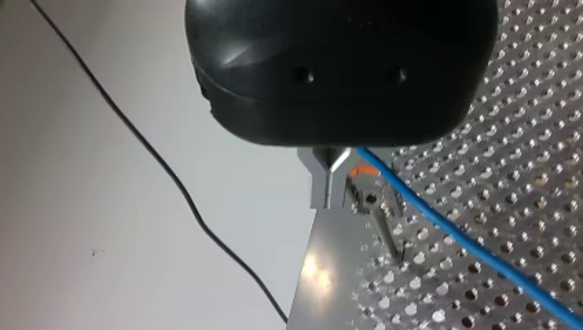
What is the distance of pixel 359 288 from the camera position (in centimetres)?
33.3

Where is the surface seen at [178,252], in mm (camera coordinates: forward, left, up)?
(1142, 322, -203)

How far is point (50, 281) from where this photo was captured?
1.249m

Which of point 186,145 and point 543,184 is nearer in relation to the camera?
point 543,184

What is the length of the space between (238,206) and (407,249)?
2.734 ft

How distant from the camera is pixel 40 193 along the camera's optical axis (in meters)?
1.395

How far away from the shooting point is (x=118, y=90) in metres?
1.470

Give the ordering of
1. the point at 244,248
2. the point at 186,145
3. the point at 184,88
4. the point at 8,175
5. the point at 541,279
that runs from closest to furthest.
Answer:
the point at 541,279 → the point at 244,248 → the point at 186,145 → the point at 184,88 → the point at 8,175

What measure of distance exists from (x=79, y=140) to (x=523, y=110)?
144.0 centimetres

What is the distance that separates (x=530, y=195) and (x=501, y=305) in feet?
0.287

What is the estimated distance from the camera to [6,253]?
4.398 ft

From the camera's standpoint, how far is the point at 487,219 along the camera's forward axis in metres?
0.325

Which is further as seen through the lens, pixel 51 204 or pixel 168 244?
pixel 51 204

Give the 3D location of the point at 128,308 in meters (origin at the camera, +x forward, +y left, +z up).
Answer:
(1.129, 0.451, -0.352)

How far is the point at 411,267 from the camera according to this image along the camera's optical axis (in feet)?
1.075

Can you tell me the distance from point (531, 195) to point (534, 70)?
11.8 centimetres

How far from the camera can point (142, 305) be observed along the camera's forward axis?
1.118 m
